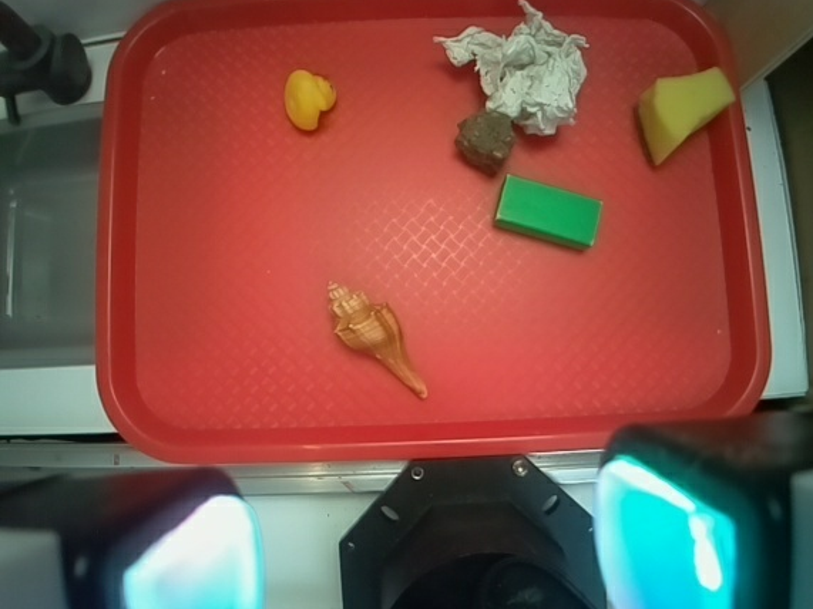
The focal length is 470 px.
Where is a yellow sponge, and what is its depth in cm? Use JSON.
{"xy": [681, 111], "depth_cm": 27.5}
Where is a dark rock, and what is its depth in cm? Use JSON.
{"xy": [487, 140], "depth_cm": 27.2}
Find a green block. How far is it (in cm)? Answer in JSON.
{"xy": [547, 212], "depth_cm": 28.0}
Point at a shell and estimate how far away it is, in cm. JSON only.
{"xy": [373, 335], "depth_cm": 27.1}
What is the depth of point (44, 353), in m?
0.282
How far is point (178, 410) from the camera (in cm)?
27.9
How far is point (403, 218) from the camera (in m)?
0.290
